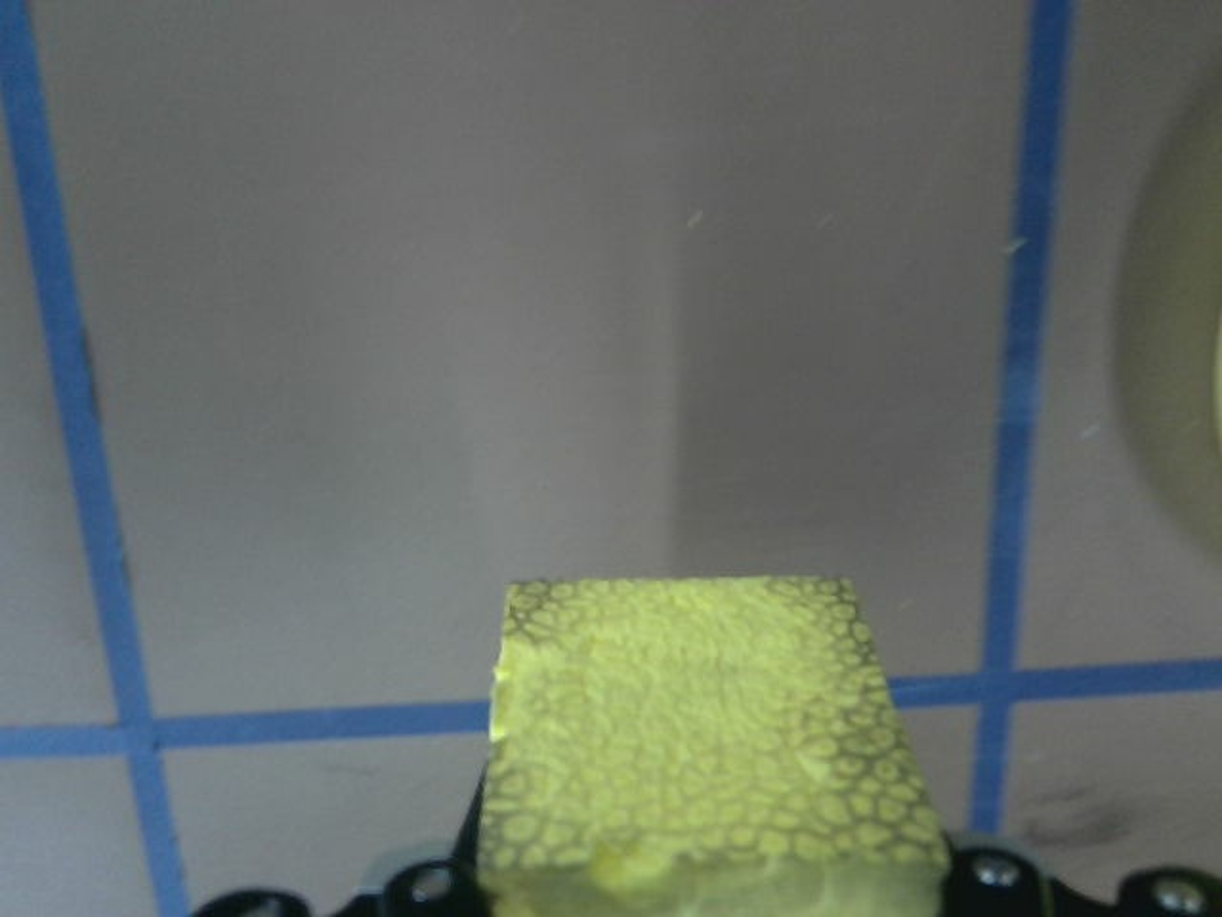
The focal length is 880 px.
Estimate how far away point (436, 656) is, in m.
0.247
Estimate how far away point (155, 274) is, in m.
0.219
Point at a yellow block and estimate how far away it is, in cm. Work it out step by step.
Location: (701, 755)
Edge pixels: (493, 746), (907, 746)
Apparent size = 907 - 493 = 414 px
Physical size ≈ 5.6 cm
Distance = focal length * physical size / apparent size = 880 * 5.6 / 414 = 11.9 cm
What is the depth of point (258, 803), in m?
0.259
